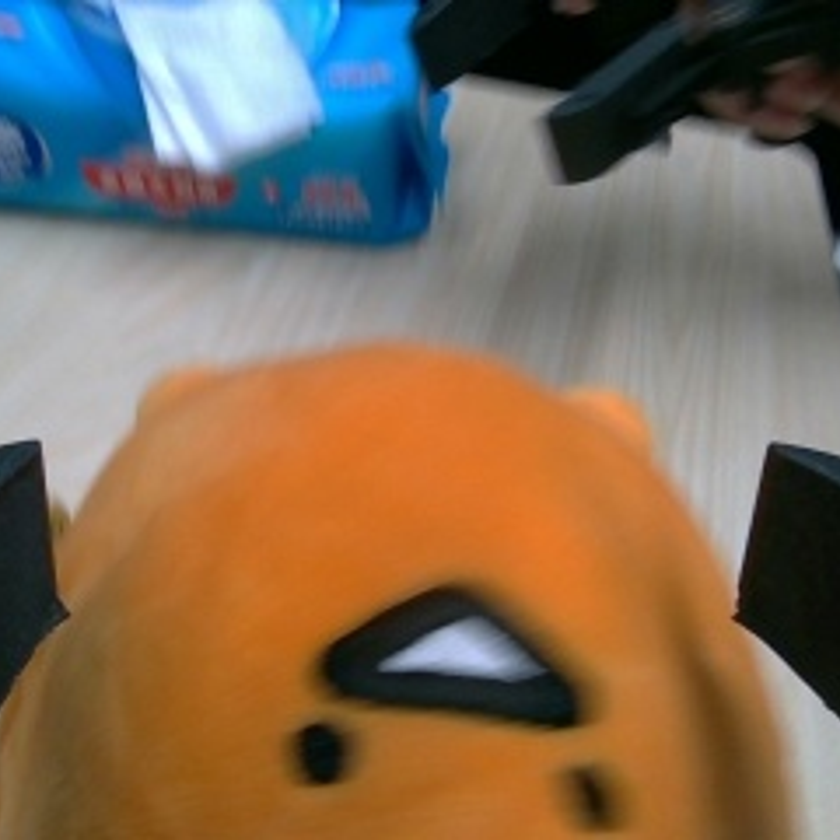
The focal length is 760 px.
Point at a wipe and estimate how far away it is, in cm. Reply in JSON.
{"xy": [232, 106], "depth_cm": 26.8}
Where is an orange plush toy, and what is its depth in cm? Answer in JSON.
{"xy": [397, 642], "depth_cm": 8.6}
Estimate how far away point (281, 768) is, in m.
0.092
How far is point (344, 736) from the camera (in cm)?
9.4
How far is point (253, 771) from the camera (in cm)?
9.2
